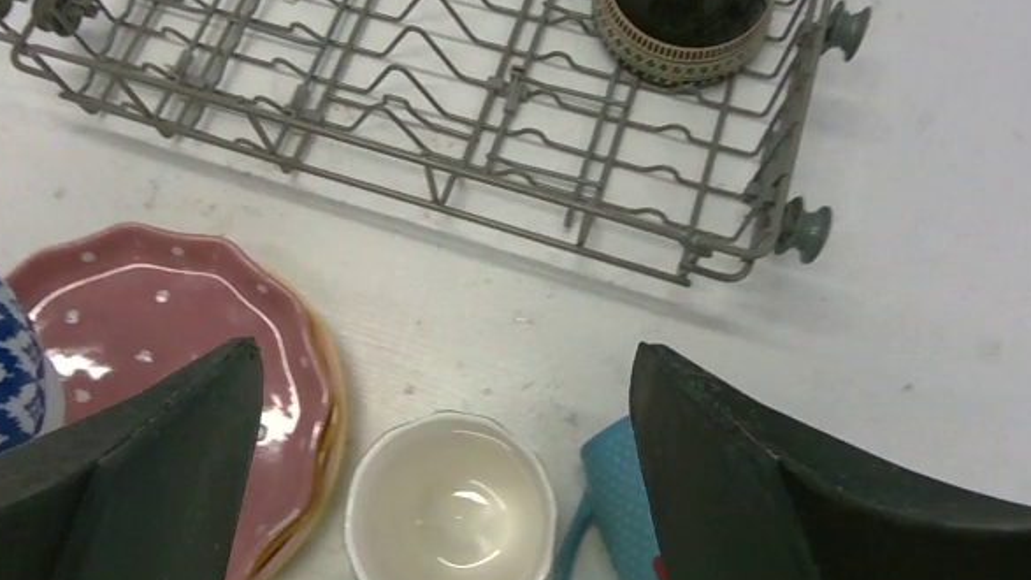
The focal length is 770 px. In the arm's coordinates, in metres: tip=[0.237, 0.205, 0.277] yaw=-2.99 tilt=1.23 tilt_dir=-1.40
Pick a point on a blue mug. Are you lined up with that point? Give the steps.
Blue mug: pixel (612, 507)
Where the gripper would land, going straight down: (475, 452)
Error right in the picture ≈ 0.061 m
Error up in the picture ≈ -0.020 m
Picture right, in the arm's axes = (cos(yaw), sin(yaw)) = (cos(-2.99), sin(-2.99)) = (-0.989, -0.151)
Picture up, in the arm's axes = (-sin(yaw), cos(yaw)) = (0.151, -0.989)
Move = error right × picture right + error up × picture up = 0.061 × (-0.989, -0.151) + (-0.020) × (0.151, -0.989) = (-0.063, 0.011) m
New position = tip + move = (0.237, 0.205) + (-0.063, 0.011) = (0.174, 0.216) m
Length of the move = √((-0.063)² + 0.011²) = 0.064 m
Lined up (within 0.02 m)? 0.064 ≥ 0.02, so no
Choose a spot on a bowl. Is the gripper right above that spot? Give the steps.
Bowl: pixel (680, 7)
Where the gripper would land, going straight down: (475, 452)
Error right in the picture ≈ 0.118 m
Error up in the picture ≈ 0.251 m
Picture right, in the arm's axes = (cos(yaw), sin(yaw)) = (cos(-2.99), sin(-2.99)) = (-0.989, -0.151)
Picture up, in the arm's axes = (-sin(yaw), cos(yaw)) = (0.151, -0.989)
Move = error right × picture right + error up × picture up = 0.118 × (-0.989, -0.151) + 0.251 × (0.151, -0.989) = (-0.079, -0.266) m
New position = tip + move = (0.237, 0.205) + (-0.079, -0.266) = (0.158, -0.061) m
Length of the move = √((-0.079)² + (-0.266)²) = 0.277 m
Lined up (within 0.02 m)? 0.277 ≥ 0.02, so no
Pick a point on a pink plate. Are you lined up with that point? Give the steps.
Pink plate: pixel (141, 296)
Where the gripper would land, going straight down: (475, 452)
Error right in the picture ≈ -0.178 m
Error up in the picture ≈ 0.088 m
Picture right, in the arm's axes = (cos(yaw), sin(yaw)) = (cos(-2.99), sin(-2.99)) = (-0.989, -0.151)
Picture up, in the arm's axes = (-sin(yaw), cos(yaw)) = (0.151, -0.989)
Move = error right × picture right + error up × picture up = -0.178 × (-0.989, -0.151) + 0.088 × (0.151, -0.989) = (0.189, -0.060) m
New position = tip + move = (0.237, 0.205) + (0.189, -0.060) = (0.426, 0.145) m
Length of the move = √(0.189² + (-0.060)²) = 0.198 m
Lined up (within 0.02 m)? 0.198 ≥ 0.02, so no
